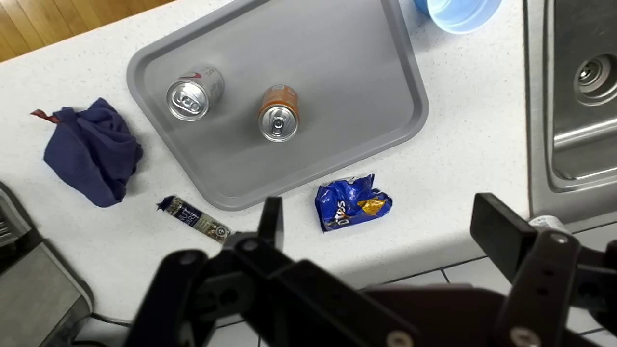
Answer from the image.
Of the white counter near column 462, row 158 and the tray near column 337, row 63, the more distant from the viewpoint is the white counter.
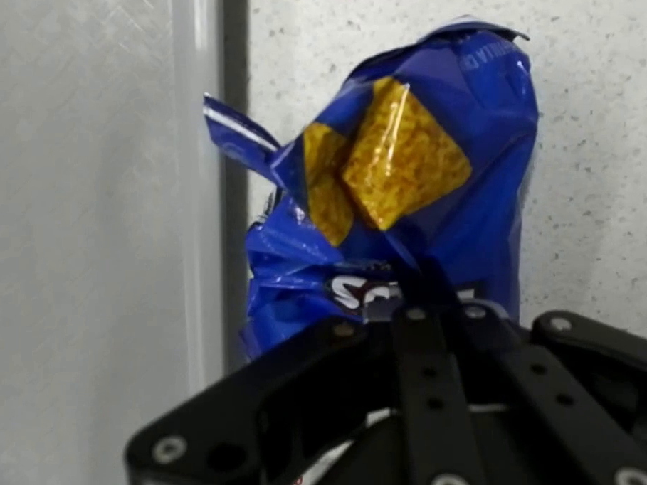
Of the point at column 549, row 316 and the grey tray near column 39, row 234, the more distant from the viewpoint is the grey tray near column 39, row 234.
